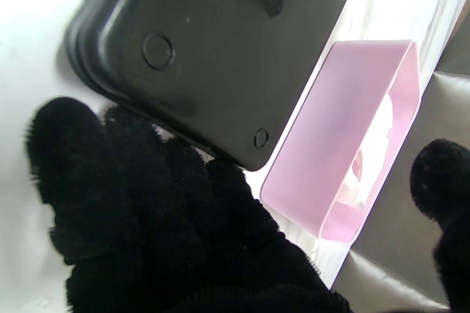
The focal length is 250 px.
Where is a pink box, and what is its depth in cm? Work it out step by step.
Location: (370, 68)
Edge pixels: (302, 226), (392, 40)
Size in pixels = √((392 - 302)² + (226 - 40)²) = 207 px
Physical size ≈ 15.3 cm
Depth = focal length × physical size / size in pixels = 250 × 15.3 / 207 = 18.5 cm
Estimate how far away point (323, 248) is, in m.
0.400
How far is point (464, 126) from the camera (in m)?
0.446
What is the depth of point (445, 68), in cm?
49.2
